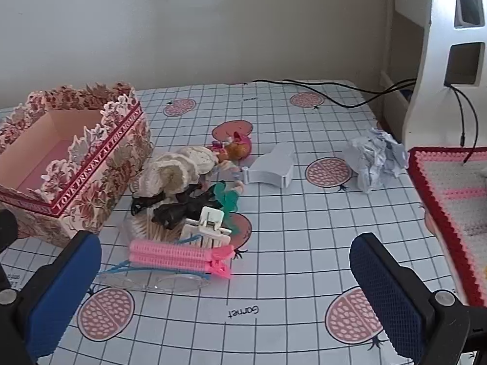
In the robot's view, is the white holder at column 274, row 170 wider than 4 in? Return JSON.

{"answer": false}

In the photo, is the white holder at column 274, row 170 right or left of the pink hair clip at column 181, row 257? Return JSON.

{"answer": "right"}

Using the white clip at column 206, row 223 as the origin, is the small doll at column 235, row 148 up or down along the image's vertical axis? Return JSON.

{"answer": "up"}

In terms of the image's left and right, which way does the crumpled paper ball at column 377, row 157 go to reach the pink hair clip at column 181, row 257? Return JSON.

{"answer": "left"}

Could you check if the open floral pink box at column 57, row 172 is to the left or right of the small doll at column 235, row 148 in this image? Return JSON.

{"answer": "left"}

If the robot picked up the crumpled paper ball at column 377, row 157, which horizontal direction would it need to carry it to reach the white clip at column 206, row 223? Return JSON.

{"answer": "left"}

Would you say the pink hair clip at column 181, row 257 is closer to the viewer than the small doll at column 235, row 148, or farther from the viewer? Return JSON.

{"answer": "closer"}

